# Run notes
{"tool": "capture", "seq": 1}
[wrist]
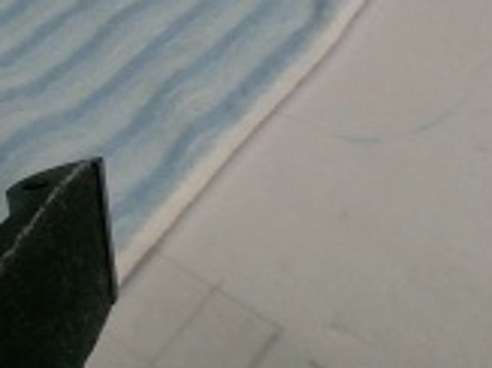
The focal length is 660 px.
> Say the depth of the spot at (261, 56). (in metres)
The depth of the spot at (261, 56) is 0.220 metres.
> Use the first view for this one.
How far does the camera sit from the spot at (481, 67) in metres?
The estimated depth of the spot at (481, 67) from the camera is 0.212 metres.
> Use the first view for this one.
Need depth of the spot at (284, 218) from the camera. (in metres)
The z-distance from the camera to the spot at (284, 218) is 0.178 metres.
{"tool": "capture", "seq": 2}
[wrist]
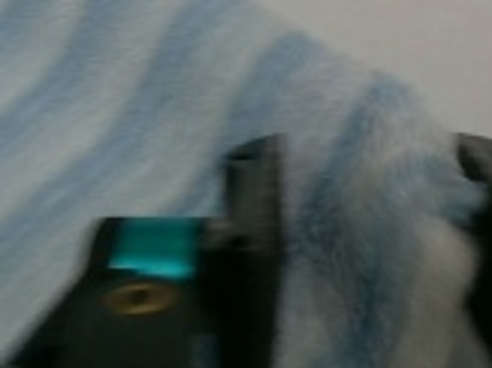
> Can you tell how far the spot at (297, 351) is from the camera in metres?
The spot at (297, 351) sits 0.087 metres from the camera.
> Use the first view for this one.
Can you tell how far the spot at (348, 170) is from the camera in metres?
The z-distance from the camera to the spot at (348, 170) is 0.187 metres.
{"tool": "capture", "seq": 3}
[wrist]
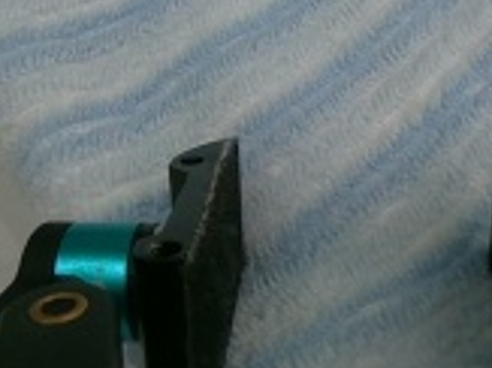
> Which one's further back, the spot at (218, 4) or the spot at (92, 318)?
Between the spot at (92, 318) and the spot at (218, 4), the one that lies farther from the camera is the spot at (218, 4).
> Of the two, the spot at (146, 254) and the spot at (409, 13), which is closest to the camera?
Of the spot at (146, 254) and the spot at (409, 13), the camera is closer to the spot at (146, 254).
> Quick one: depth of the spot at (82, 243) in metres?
The z-distance from the camera to the spot at (82, 243) is 0.077 metres.
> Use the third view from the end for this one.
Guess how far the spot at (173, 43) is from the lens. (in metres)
The z-distance from the camera to the spot at (173, 43) is 0.227 metres.
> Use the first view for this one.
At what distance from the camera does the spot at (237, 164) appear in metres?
The spot at (237, 164) appears at a camera distance of 0.191 metres.
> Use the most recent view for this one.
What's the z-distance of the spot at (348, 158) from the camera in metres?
The spot at (348, 158) is at a depth of 0.105 metres.
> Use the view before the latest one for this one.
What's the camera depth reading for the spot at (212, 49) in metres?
From where the picture was taken, the spot at (212, 49) is about 0.110 metres away.
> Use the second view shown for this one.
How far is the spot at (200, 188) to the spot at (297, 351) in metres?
Between the spot at (200, 188) and the spot at (297, 351), the distance is 0.028 metres.
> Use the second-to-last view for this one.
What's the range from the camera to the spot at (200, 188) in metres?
In camera coordinates, the spot at (200, 188) has a depth of 0.099 metres.
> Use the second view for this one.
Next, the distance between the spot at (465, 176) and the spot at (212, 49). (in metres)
The 3D distance between the spot at (465, 176) and the spot at (212, 49) comes to 0.048 metres.
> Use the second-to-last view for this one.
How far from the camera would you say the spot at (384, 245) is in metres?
The scene depth at the spot at (384, 245) is 0.084 metres.
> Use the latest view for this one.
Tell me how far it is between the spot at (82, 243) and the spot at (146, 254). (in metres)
The segment joining the spot at (82, 243) and the spot at (146, 254) has a length of 0.010 metres.
